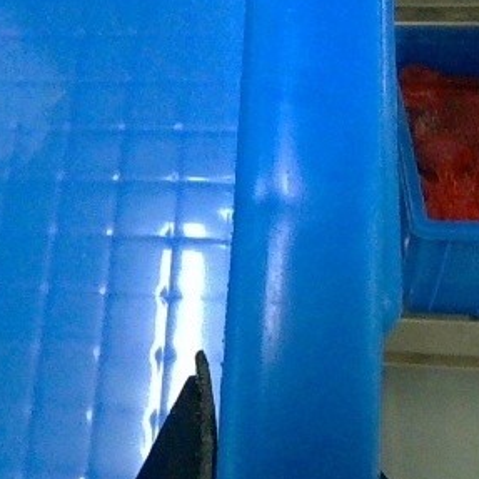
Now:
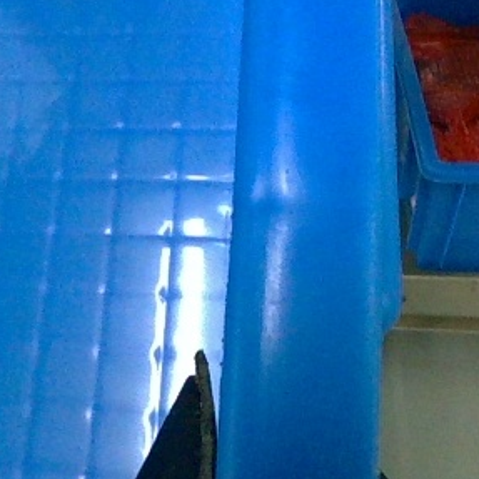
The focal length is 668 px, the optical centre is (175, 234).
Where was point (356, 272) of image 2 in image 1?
on the gripper
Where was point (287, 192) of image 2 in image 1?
moved
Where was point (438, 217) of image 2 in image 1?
[425, 267]
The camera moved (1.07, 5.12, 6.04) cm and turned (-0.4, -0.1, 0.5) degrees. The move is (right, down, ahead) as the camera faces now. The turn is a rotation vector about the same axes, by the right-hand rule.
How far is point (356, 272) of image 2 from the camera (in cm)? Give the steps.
In image 1: it moves with the camera, so can't triangulate
Depth ≈ 7.0 cm
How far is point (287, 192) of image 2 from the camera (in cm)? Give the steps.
In image 1: it moved, so can't triangulate
Depth ≈ 7.2 cm
